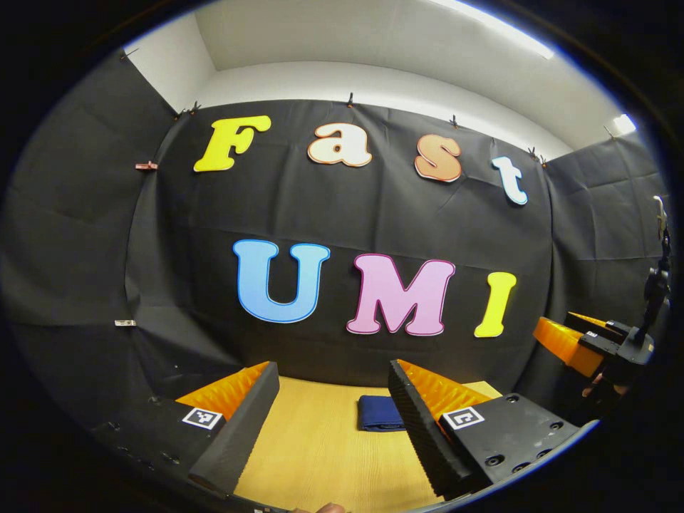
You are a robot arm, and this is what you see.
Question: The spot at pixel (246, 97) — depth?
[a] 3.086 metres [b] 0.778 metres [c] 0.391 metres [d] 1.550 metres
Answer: [b]

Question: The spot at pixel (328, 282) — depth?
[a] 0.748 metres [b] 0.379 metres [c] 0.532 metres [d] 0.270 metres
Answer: [a]

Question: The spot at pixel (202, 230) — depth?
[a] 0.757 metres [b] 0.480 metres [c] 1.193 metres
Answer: [a]

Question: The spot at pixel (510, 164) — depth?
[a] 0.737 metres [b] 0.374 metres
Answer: [a]

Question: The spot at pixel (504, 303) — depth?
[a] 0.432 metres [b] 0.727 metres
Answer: [b]

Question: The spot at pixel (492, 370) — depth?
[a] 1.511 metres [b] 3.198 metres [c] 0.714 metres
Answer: [c]

